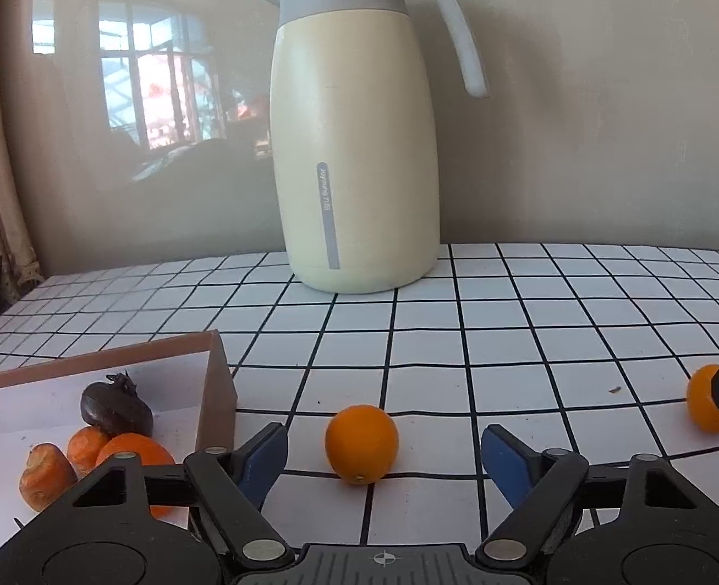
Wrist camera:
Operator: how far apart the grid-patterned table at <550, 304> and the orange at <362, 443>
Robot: 197 mm or so.
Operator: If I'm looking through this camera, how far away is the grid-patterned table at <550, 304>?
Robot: The depth is 284 mm.
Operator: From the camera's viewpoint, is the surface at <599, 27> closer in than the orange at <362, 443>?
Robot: Nope
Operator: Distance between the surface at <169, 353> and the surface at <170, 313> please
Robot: About 157 mm, straight-line.
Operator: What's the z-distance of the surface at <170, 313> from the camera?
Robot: I'd estimate 336 mm.
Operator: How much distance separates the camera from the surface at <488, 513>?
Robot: Roughly 142 mm.
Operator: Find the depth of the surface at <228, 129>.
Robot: Estimated at 424 mm.
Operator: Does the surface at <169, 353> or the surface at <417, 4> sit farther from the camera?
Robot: I'd go with the surface at <417, 4>.
